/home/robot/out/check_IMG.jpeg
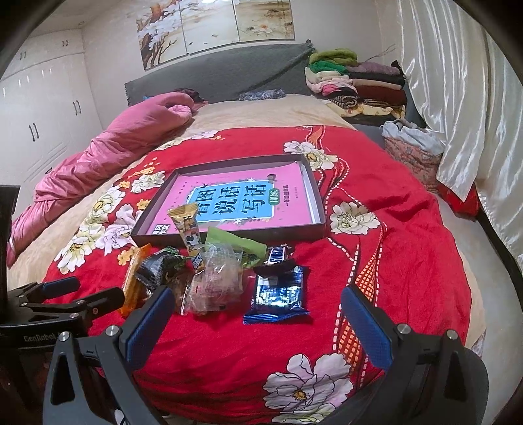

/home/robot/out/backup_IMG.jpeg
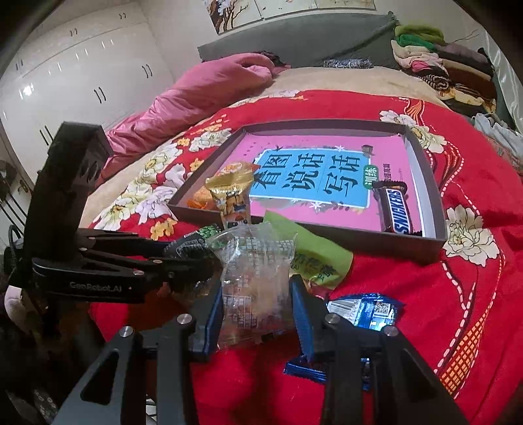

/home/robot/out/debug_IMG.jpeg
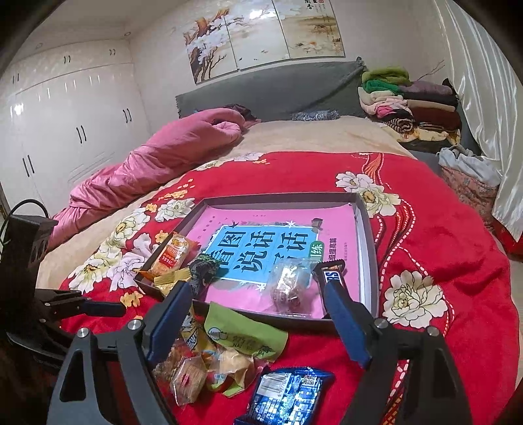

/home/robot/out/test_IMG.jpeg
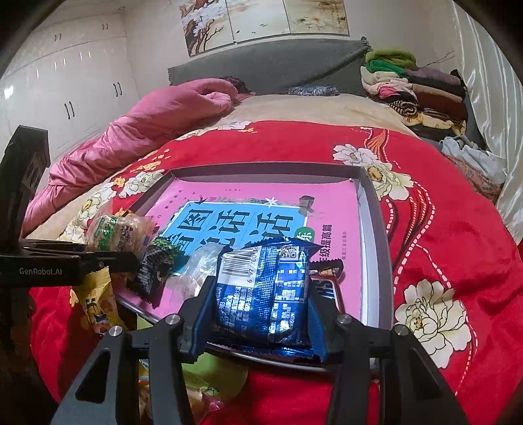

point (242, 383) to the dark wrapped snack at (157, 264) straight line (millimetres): 132
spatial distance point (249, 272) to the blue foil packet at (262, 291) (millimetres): 13
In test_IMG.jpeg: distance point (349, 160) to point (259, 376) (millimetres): 343
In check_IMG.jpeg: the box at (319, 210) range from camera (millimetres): 284
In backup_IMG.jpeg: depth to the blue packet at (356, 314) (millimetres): 111
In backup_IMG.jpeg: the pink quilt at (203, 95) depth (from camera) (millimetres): 654
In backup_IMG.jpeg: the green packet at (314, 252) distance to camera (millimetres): 144
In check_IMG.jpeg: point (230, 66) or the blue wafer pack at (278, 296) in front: blue wafer pack at (278, 296)
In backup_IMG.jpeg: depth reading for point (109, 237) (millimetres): 154
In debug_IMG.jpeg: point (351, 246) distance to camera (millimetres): 247
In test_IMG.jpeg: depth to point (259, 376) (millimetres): 101
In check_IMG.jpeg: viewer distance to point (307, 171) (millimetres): 372
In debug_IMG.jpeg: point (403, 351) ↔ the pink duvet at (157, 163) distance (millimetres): 888
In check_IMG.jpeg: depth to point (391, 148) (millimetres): 1165
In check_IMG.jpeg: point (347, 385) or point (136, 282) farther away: point (136, 282)
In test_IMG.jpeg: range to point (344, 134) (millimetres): 413
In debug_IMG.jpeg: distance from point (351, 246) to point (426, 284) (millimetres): 118
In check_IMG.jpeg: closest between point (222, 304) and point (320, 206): point (222, 304)
